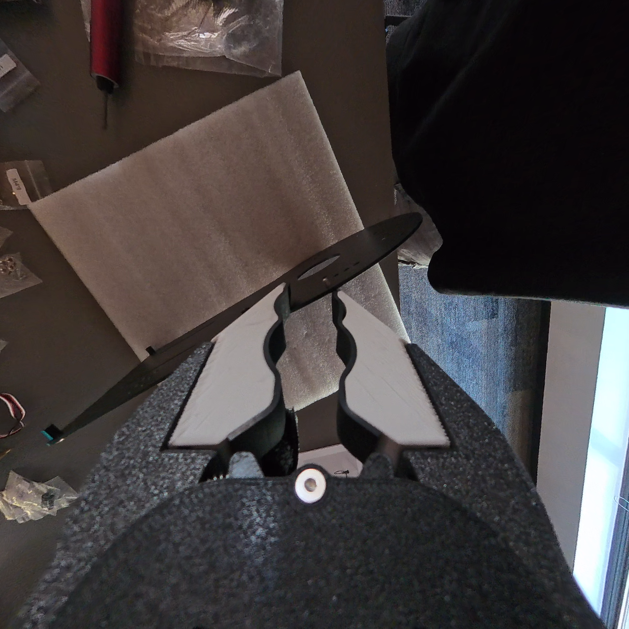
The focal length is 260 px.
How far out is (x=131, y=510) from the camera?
5.1 cm

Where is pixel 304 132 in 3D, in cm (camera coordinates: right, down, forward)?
(-1.0, -17.6, 25.6)

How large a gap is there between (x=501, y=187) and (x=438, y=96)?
0.455 feet

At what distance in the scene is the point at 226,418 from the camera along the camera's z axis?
0.224ft

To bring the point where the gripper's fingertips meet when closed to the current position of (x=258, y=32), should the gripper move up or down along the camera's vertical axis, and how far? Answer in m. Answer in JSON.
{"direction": "up", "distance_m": 0.237}

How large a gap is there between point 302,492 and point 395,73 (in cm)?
50.2

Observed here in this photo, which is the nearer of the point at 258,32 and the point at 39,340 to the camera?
the point at 258,32

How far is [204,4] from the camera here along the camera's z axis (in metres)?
0.228

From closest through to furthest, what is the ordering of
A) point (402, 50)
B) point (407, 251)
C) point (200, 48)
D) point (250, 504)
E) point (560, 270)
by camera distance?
point (250, 504) → point (200, 48) → point (560, 270) → point (402, 50) → point (407, 251)

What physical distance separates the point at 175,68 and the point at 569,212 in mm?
379

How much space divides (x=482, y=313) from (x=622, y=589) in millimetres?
1841

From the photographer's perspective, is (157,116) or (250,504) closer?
(250,504)

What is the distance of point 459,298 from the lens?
57.67 inches

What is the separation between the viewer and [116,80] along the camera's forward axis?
0.740 feet

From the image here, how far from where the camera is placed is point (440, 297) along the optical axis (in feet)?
4.764

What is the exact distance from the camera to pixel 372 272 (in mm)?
291

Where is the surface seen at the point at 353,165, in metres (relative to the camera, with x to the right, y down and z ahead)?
(0.040, -0.152, 0.269)

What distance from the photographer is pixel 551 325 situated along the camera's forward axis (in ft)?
4.785

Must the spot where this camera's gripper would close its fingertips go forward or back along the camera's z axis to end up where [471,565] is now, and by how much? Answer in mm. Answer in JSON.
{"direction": "back", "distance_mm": 111}

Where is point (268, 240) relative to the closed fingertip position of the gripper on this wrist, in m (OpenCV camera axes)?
(-0.048, -0.062, 0.121)

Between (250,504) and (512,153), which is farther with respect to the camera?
(512,153)

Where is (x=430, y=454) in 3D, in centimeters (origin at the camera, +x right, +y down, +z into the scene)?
(2.7, 3.2, 6.1)

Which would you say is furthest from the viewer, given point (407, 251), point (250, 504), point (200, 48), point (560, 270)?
point (407, 251)

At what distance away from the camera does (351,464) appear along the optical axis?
1.142 ft

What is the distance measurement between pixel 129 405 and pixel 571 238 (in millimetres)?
487

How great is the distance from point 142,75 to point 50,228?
0.165 m

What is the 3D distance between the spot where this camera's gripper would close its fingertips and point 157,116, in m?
0.239
